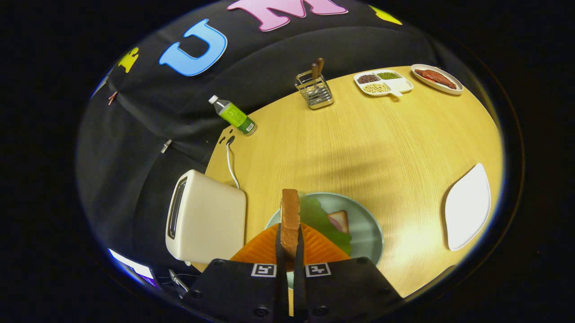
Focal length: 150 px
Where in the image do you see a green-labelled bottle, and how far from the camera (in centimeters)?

(233, 115), 44.6 centimetres

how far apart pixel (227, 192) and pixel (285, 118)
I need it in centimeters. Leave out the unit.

32.1

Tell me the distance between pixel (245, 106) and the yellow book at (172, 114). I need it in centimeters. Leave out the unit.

can't see any yellow book

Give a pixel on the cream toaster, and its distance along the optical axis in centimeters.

(206, 222), 21.8 centimetres

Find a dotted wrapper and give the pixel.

dotted wrapper not found

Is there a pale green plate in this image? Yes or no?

yes

